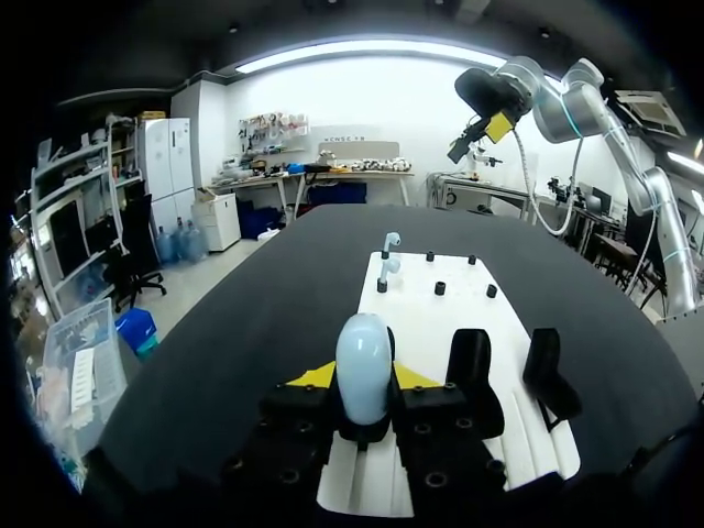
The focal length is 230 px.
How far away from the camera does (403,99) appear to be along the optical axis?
231.0 cm

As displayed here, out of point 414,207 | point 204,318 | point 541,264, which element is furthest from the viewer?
point 414,207

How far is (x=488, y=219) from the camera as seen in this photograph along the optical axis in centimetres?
56.9

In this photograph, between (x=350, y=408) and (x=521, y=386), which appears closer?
(x=350, y=408)

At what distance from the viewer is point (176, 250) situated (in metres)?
2.043

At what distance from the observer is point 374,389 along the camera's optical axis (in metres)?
0.089

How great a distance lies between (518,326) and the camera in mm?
184

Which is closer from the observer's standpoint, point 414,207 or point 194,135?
point 414,207

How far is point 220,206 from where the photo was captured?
82.80 inches

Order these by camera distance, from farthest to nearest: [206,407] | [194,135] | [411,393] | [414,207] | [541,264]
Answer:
1. [194,135]
2. [414,207]
3. [541,264]
4. [206,407]
5. [411,393]

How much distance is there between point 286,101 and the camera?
242.2cm

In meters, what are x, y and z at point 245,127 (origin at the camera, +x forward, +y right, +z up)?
(2.596, -1.845, 2.261)

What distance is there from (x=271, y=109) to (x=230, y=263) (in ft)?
7.594

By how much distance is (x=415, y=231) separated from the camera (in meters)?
0.439

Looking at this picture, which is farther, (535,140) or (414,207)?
(535,140)

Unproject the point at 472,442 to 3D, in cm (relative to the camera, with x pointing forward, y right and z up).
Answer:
(5.1, 3.1, -4.9)

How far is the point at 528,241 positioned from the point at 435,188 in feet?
6.958

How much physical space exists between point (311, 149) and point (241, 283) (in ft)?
10.035

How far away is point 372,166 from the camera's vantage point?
2.511 meters

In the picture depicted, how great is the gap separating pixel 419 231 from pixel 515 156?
121.05 inches

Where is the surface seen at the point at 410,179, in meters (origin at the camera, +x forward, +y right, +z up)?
(2.758, 0.543, 1.244)

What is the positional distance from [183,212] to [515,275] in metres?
3.507

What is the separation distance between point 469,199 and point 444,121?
1090 mm
